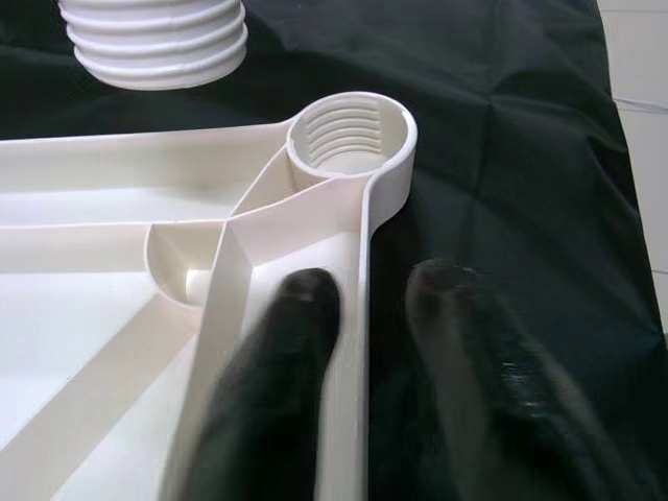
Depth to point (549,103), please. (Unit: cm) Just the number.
23.0
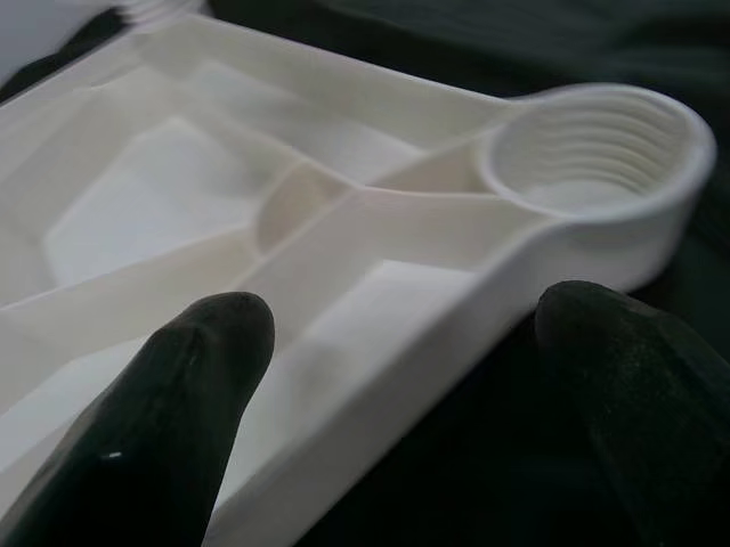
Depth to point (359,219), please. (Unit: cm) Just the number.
14.9
